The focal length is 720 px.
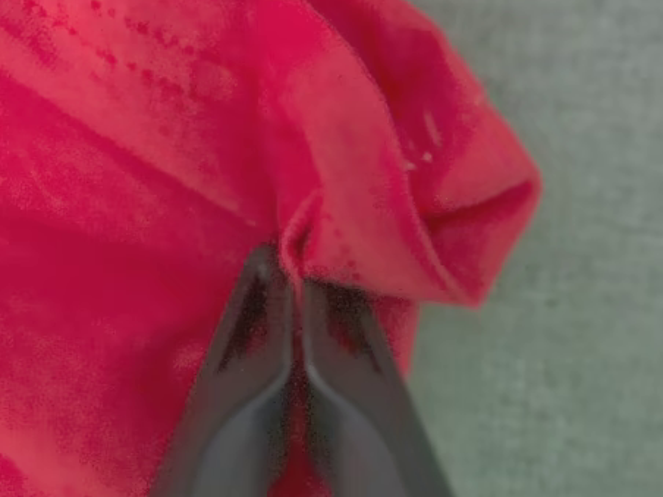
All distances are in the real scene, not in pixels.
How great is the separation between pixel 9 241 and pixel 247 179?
0.125ft

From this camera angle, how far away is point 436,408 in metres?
0.11

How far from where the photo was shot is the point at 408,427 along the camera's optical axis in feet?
0.24

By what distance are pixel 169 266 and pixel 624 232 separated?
0.07m

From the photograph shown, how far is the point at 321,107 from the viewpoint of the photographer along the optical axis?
98 mm

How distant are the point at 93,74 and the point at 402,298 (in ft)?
0.18

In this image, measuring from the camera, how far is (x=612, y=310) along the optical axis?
108 millimetres

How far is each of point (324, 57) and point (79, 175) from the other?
0.132ft

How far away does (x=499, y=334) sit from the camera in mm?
109

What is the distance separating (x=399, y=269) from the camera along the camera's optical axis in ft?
0.33

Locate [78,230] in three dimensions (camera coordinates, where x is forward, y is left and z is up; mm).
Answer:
(106, 38, 3)

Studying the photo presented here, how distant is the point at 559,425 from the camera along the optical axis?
0.11 meters

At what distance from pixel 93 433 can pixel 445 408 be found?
5.4cm

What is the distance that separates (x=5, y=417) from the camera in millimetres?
108

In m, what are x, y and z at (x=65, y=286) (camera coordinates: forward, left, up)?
(0.108, 0.041, -0.006)

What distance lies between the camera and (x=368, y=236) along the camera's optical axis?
0.325 ft

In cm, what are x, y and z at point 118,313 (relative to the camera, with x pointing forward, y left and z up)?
(10.8, 3.3, -1.0)
